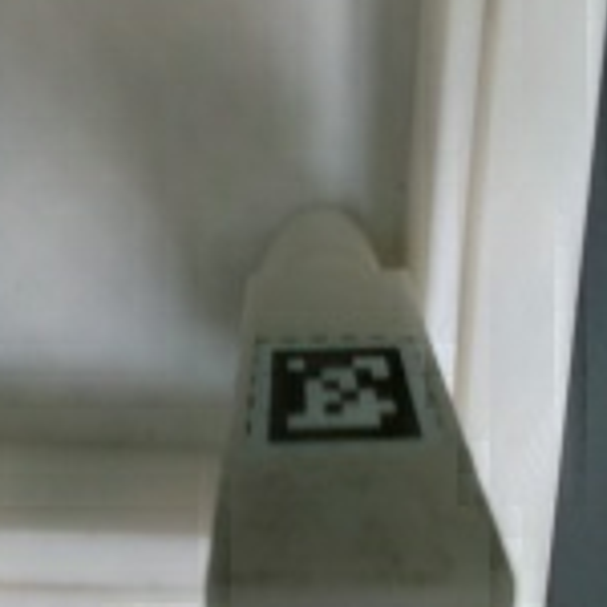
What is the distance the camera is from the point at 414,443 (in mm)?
78

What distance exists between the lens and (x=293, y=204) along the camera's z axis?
0.489 ft

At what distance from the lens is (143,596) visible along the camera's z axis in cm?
13.6

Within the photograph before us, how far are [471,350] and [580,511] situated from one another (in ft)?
0.196

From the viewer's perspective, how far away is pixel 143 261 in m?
0.149

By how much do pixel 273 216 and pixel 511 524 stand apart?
0.065 metres

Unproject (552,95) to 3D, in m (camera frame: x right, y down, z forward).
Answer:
(0.047, -0.022, 0.122)

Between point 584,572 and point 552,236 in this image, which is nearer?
point 552,236

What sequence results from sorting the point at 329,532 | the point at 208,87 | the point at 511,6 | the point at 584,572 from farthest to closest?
the point at 584,572 → the point at 208,87 → the point at 511,6 → the point at 329,532

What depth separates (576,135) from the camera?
12.4 centimetres

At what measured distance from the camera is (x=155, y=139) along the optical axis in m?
0.146

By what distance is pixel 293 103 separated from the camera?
5.75 inches

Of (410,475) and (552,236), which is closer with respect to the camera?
(410,475)

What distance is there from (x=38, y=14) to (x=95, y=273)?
1.33 inches

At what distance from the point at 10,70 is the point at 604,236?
0.140 m

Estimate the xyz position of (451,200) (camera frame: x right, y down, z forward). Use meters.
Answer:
(0.029, -0.011, 0.126)

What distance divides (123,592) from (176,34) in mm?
69

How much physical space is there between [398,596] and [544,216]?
3.10 inches

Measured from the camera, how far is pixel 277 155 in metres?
0.147

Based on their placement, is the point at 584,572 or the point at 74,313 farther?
the point at 584,572

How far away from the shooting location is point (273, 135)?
0.481 feet

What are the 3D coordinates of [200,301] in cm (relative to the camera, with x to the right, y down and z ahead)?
(-2.4, 0.0, 15.1)

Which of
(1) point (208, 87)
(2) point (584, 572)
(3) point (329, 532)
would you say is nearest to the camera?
(3) point (329, 532)
